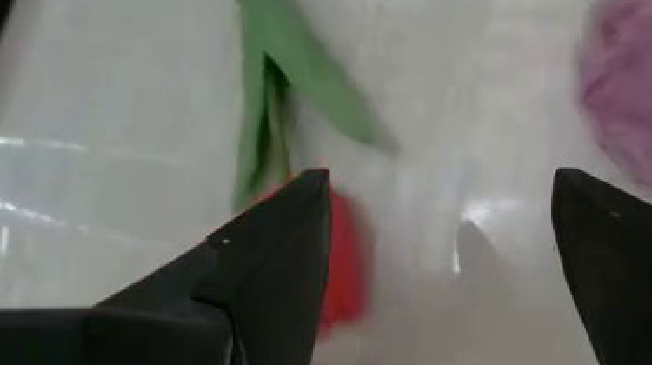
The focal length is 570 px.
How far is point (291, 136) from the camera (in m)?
0.197
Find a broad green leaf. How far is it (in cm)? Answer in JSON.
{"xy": [273, 18], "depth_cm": 21.0}
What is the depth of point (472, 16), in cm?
18.7
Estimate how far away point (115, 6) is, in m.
0.240
